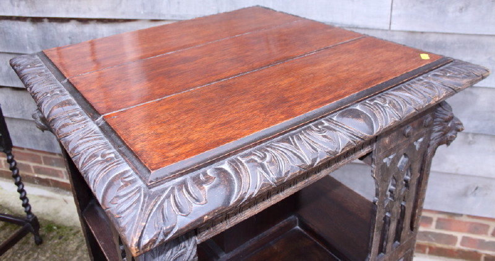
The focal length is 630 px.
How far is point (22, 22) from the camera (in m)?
2.53
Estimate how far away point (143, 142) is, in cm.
143.3
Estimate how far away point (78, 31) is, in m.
2.50
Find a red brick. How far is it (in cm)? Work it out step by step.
Location: (462, 226)
Edges: (437, 222), (489, 229)
Apparent size = √((489 - 437)² + (229 - 222)²) = 52 px
Physical size ≈ 21.0 cm
Distance = focal length × physical size / apparent size = 630 × 21.0 / 52 = 254.4 cm
